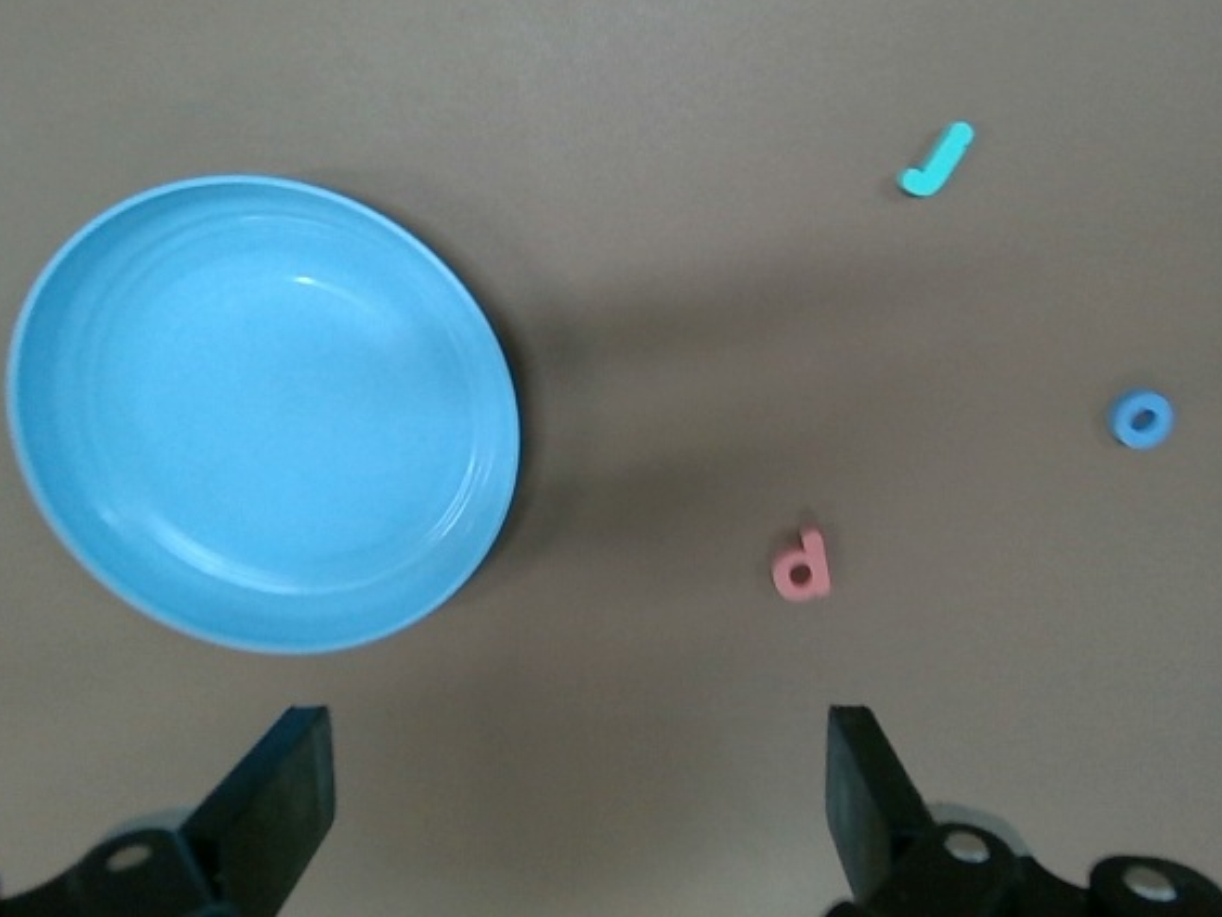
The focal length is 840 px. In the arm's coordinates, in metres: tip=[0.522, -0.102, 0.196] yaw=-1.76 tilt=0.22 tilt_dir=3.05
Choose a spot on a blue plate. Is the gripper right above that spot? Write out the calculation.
Blue plate: at (265, 412)
Spot straight below the gripper: (599, 407)
Gap right in the image ≈ -0.139 m
Gap up in the image ≈ 0.003 m
Image right, in the arm's axes = (cos(yaw), sin(yaw)) = (cos(-1.76), sin(-1.76)) = (-0.188, -0.982)
Image up, in the arm's axes = (-sin(yaw), cos(yaw)) = (0.982, -0.188)
Move = gap right × image right + gap up × image up = -0.139 × (-0.188, -0.982) + 0.003 × (0.982, -0.188) = (0.029, 0.136) m
New position = tip + move = (0.522, -0.102) + (0.029, 0.136) = (0.551, 0.034) m
Distance to move = √(0.029² + 0.136²) = 0.139 m
Lined up (within 0.02 m)? 0.139 ≥ 0.02, so no
